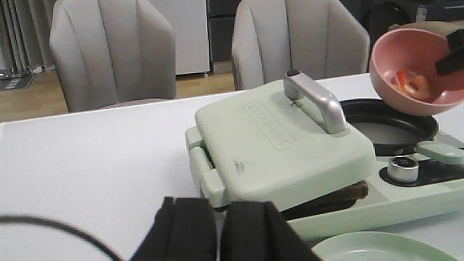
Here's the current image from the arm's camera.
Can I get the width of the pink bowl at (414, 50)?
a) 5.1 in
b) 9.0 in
a
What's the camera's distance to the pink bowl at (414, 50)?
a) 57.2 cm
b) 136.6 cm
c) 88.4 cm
a
